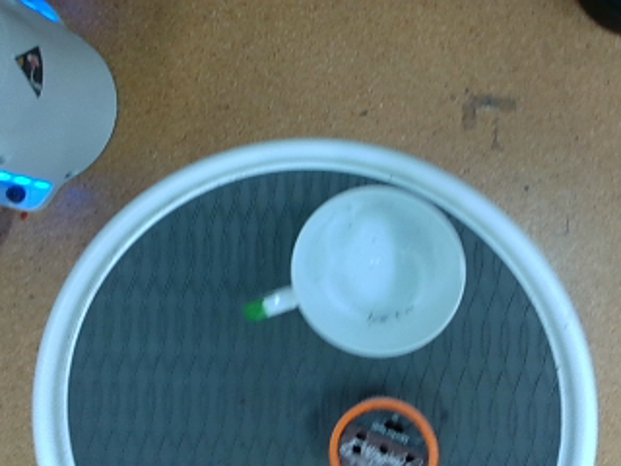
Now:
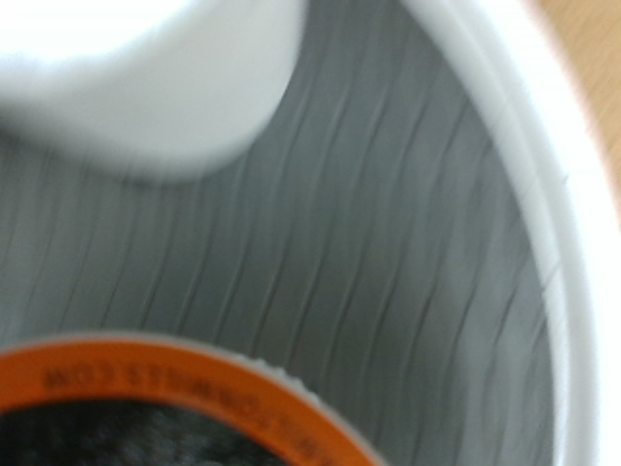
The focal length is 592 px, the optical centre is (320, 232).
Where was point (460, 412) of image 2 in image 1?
[512, 431]
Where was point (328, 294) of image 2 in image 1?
[450, 374]
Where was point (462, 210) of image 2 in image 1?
[516, 336]
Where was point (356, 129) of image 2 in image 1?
[464, 296]
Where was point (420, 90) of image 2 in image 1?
[496, 277]
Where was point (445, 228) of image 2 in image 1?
[507, 344]
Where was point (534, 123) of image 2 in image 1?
[551, 301]
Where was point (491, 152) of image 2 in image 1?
[531, 309]
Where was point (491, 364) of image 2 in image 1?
[528, 409]
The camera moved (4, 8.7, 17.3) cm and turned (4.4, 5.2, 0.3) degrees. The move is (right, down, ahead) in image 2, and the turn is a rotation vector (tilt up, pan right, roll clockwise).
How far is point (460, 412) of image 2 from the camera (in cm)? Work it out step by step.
Same point in image 1: (512, 431)
Lens distortion: small
Without the rotation = (512, 431) rotated by (-4.4, -5.2, -0.3) degrees = (460, 476)
Disparity in y = 476 - 412 = 64 px
Pixels from centre = 476 - 232 = 244 px
Depth = (focal length · move down - pixels from centre · move ahead) / disparity = (592 · 8.7 - 244 · 17.3) / 64 = (5150.4 - 4221.2) / 64 = 929.2 / 64 = 14.5 cm
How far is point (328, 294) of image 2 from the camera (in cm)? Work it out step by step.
Same point in image 1: (450, 374)
Lens distortion: small
Without the rotation = (450, 374) rotated by (-4.4, -5.2, -0.3) degrees = (398, 420)
Disparity in y = 420 - 294 = 126 px
Pixels from centre = 420 - 232 = 188 px
Depth = (focal length · move down - pixels from centre · move ahead) / disparity = (592 · 8.7 - 188 · 17.3) / 126 = (5150.4 - 3252.4) / 126 = 1898 / 126 = 15.1 cm
